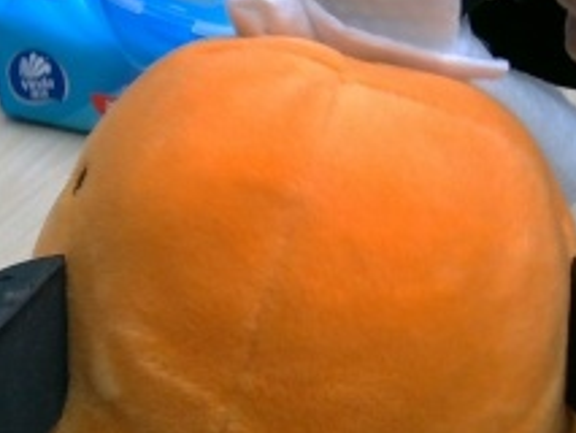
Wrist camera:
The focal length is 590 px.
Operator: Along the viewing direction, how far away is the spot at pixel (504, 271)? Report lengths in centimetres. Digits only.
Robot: 7.9
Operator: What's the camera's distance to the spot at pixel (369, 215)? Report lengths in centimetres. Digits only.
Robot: 7.4
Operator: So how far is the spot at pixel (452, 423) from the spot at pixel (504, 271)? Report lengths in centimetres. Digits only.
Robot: 2.1
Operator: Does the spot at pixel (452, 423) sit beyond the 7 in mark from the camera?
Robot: No
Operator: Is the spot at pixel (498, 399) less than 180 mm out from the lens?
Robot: Yes
